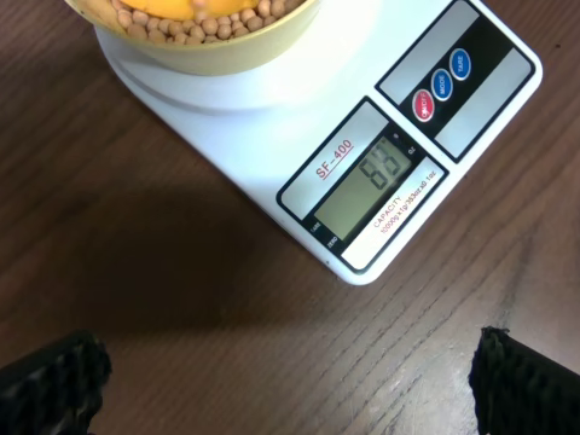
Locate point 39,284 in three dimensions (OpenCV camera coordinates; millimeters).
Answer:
(-120, 32, 187)

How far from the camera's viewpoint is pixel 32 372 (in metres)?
0.073

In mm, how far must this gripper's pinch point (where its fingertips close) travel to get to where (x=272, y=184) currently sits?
96

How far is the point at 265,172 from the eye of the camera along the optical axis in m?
0.178

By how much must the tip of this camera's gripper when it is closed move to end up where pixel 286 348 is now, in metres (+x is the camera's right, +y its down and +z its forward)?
(-0.001, 0.027, 0.087)

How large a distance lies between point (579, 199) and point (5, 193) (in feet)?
0.939

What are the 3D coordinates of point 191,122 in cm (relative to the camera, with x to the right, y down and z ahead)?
(-4.6, -4.5, 18.5)

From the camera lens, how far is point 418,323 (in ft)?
0.604

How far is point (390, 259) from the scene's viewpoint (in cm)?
17.6

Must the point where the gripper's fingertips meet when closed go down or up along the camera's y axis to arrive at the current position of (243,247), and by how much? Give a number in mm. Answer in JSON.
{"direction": "up", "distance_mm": 20}

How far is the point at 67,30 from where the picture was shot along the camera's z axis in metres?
0.206

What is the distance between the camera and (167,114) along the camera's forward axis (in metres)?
0.187

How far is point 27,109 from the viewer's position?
7.89 inches

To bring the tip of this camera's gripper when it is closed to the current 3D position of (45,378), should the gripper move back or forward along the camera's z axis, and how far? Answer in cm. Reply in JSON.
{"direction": "back", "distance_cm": 1.9}

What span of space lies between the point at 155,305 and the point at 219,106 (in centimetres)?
9.7

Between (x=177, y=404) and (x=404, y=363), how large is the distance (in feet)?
0.349

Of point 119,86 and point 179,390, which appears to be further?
point 119,86

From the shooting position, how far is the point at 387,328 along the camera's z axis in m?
0.184

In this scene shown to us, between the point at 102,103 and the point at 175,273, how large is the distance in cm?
9.5

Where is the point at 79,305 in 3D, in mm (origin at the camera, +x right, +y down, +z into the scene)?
(-100, 41, 185)

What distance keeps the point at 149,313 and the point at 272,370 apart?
6.3cm

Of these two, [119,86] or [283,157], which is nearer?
[283,157]

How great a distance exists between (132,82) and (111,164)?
0.041 meters

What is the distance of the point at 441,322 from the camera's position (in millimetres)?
184
